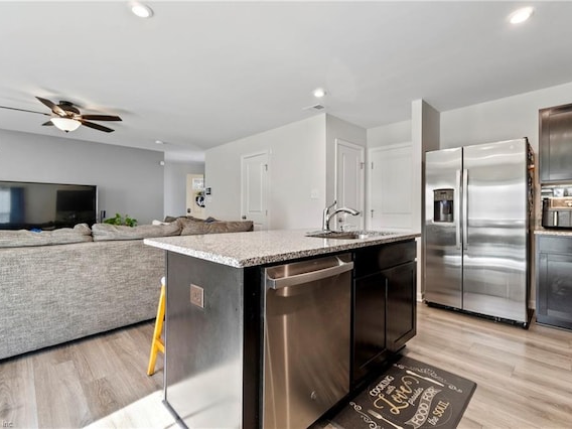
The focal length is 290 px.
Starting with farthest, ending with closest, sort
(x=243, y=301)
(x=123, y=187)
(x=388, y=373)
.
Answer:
(x=123, y=187)
(x=388, y=373)
(x=243, y=301)

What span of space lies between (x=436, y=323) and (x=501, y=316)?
0.65 metres

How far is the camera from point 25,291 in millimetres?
2233

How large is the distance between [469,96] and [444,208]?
4.59 ft

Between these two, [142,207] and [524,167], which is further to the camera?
[142,207]

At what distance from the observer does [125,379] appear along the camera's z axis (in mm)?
1945

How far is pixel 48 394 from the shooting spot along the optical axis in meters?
1.80

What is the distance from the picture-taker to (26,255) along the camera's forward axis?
225 centimetres

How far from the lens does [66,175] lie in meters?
5.91

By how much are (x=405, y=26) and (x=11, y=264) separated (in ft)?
11.1

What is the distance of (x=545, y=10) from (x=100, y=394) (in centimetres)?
381

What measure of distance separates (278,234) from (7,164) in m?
5.94

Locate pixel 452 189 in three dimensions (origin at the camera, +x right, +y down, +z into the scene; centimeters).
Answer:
(185, -27, 308)

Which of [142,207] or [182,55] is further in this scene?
[142,207]

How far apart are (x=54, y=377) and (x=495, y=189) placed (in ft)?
13.0

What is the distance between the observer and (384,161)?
452cm

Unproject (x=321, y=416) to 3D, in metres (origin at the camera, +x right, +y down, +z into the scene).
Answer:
(0.19, 1.04, 1.47)

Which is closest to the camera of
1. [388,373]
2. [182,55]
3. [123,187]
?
[388,373]

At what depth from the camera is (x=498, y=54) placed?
2411 mm

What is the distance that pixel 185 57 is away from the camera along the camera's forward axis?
2.64 metres

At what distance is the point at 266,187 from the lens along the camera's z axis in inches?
198

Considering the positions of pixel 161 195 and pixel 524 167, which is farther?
pixel 161 195

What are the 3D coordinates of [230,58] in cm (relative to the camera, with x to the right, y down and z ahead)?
(-50, -141, 263)
